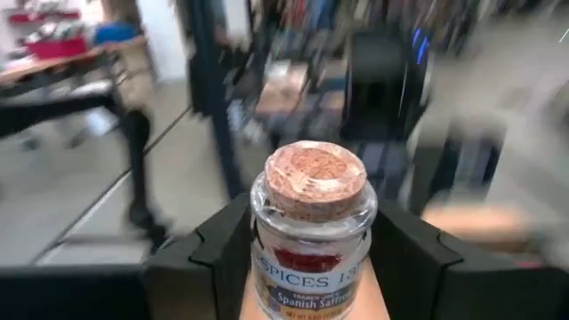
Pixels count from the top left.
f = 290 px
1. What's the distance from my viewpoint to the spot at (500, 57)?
5006 mm
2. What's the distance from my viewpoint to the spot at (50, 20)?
3989 mm
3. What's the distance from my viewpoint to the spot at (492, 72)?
4695 mm
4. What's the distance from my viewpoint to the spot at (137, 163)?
727 mm
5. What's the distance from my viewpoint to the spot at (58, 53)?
3419 mm
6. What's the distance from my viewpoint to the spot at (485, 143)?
220 mm
